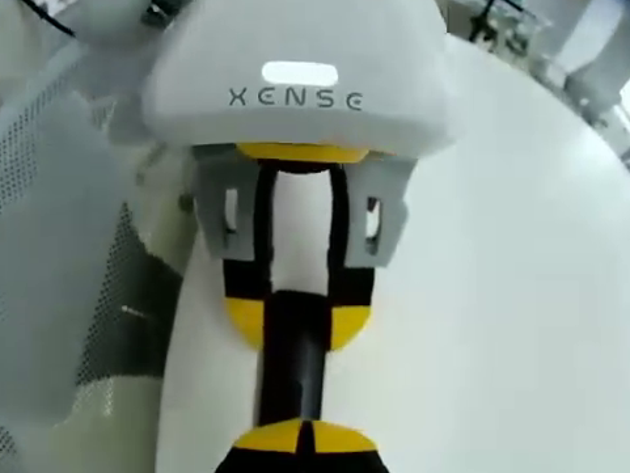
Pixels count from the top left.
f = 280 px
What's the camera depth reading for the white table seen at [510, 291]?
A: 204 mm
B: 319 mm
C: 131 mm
A
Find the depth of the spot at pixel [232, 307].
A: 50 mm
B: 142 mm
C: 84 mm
B
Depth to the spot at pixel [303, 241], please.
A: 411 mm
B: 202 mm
B
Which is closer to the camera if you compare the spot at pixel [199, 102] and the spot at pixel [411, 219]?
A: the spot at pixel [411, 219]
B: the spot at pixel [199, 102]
B
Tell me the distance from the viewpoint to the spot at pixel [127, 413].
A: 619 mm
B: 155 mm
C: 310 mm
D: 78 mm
B
